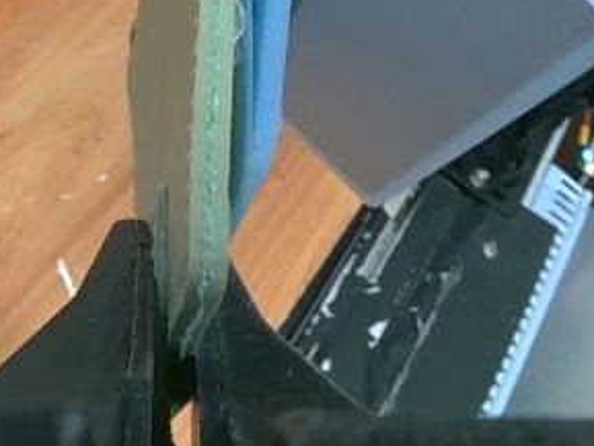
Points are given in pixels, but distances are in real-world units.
For the log: distance between pixel column 216, row 50 and pixel column 336, row 70?
Answer:
7.3 cm
Compute the norm of the vector from pixel column 255, row 33 to pixel column 414, row 198.
Answer:
51.0 cm
Distance of pixel column 506, row 163 from the lens?
Answer:
64.9 cm
Need depth of pixel column 414, row 198 from the camera.
Answer:
61.8 cm
What's the straight distance from pixel column 416, row 27 over to pixel column 500, row 362?
Answer:
46.0 cm
